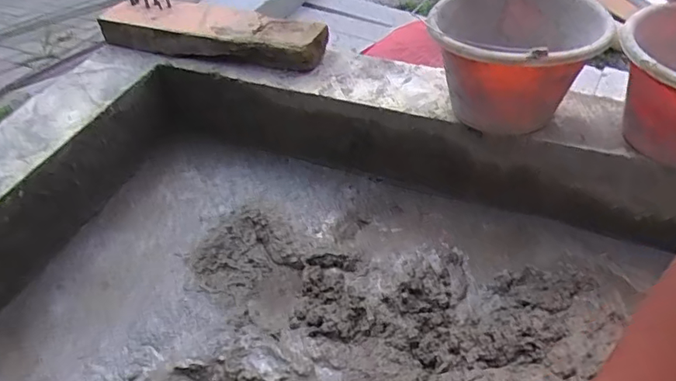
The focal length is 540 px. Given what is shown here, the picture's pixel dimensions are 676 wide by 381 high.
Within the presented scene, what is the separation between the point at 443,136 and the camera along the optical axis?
898 mm

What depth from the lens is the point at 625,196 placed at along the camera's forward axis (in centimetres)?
80.8

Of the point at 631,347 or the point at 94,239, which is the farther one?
the point at 94,239

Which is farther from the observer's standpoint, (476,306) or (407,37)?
(407,37)

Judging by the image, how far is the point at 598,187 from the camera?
2.685 feet

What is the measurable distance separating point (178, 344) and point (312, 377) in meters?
0.219

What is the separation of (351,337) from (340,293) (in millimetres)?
80

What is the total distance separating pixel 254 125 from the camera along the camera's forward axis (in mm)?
1032

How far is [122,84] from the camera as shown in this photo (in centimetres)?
99.9

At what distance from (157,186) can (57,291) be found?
0.252 meters

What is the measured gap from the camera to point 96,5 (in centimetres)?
222.9

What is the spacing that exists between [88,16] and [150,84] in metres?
1.434

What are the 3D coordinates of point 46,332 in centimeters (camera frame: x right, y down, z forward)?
(-45.0, 21.9, 82.7)

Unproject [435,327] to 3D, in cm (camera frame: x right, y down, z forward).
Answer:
(14.7, 20.5, 80.7)

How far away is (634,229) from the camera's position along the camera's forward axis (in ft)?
2.667

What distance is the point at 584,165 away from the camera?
0.814 m

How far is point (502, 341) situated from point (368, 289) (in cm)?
22.1

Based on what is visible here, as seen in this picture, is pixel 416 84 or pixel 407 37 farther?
pixel 407 37

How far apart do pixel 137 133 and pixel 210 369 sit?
47.8cm

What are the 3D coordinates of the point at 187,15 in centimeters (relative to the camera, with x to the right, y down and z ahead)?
(-28.6, -33.1, 101.1)

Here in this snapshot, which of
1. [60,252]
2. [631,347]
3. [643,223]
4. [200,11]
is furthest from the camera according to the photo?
[200,11]

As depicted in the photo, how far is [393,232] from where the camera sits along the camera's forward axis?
0.962 meters

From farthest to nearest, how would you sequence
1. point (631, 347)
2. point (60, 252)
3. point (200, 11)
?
1. point (200, 11)
2. point (60, 252)
3. point (631, 347)
